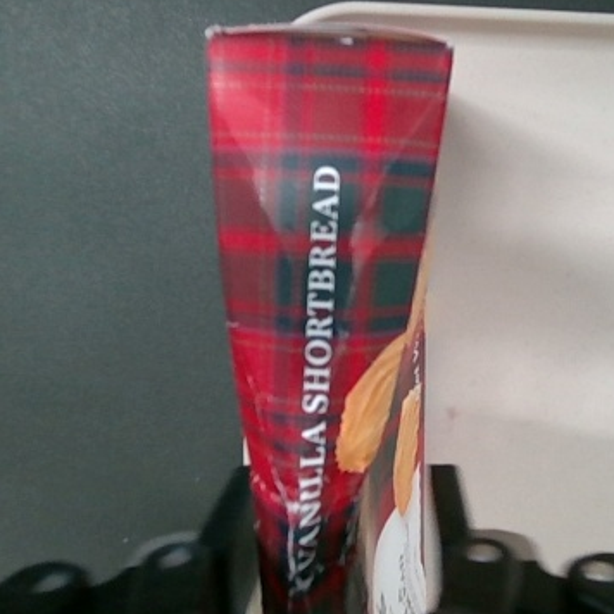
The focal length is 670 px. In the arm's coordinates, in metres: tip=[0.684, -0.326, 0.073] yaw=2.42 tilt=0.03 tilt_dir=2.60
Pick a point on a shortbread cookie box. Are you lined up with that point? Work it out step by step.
Shortbread cookie box: pixel (333, 375)
Where the gripper would land: (340, 493)
Error right in the image ≈ 0.002 m
Error up in the image ≈ 0.045 m
Image right, in the arm's axes = (cos(yaw), sin(yaw)) = (cos(2.42), sin(2.42)) = (-0.751, 0.661)
Image up, in the arm's axes = (-sin(yaw), cos(yaw)) = (-0.661, -0.751)
Move = error right × image right + error up × image up = 0.002 × (-0.751, 0.661) + 0.045 × (-0.661, -0.751) = (-0.031, -0.032) m
Goal = tip + move = (0.684, -0.326) + (-0.031, -0.032) = (0.653, -0.358) m
Distance to move = √((-0.031)² + (-0.032)²) = 0.045 m
Lined up (within 0.02 m)? 0.045 ≥ 0.02, so no
